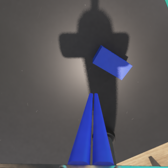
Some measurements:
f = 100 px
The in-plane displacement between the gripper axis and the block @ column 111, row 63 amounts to 3.9 centimeters to the right and 4.4 centimeters up.
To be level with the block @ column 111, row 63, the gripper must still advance 7.1 centimeters.
